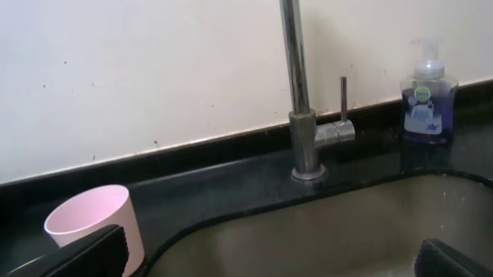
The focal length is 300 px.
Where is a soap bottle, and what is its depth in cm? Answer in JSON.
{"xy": [428, 87], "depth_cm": 48.4}
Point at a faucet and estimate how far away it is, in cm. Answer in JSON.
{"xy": [312, 136], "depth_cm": 42.3}
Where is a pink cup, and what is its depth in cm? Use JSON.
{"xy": [99, 208], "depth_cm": 33.0}
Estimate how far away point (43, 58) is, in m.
0.419
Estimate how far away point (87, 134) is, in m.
0.472
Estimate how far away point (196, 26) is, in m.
0.442
